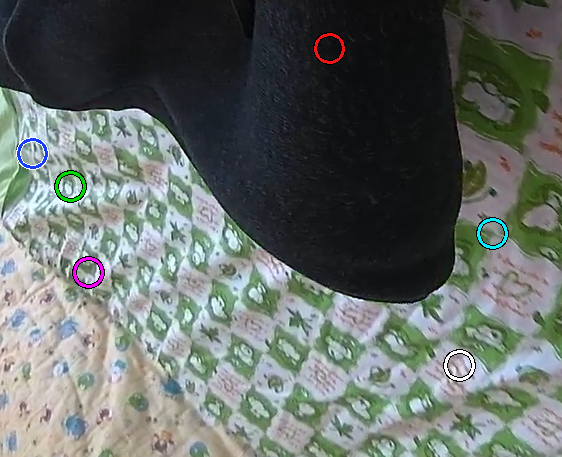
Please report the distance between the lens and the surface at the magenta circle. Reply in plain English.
The surface at the magenta circle appears at a camera distance of 0.648 m.
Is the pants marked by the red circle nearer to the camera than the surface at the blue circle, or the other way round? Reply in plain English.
Of the two, the surface at the blue circle and the pants marked by the red circle, the one nearest the camera is the pants marked by the red circle.
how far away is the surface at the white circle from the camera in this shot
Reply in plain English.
The distance from the camera to the surface at the white circle is 0.285 m.
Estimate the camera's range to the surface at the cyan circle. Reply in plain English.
In camera coordinates, the surface at the cyan circle has a depth of 0.219 m.
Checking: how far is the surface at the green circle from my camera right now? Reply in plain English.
In this image, the depth of the surface at the green circle is roughly 0.632 m.
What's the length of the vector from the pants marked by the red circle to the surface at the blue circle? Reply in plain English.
Straight-line distance, the pants marked by the red circle to the surface at the blue circle: 0.701 m.
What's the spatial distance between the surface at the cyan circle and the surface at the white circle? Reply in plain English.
Between the surface at the cyan circle and the surface at the white circle, the distance is 0.109 m.
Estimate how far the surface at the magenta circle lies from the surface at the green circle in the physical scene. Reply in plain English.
The direct distance between the surface at the green circle and the surface at the magenta circle works out to 0.121 m.
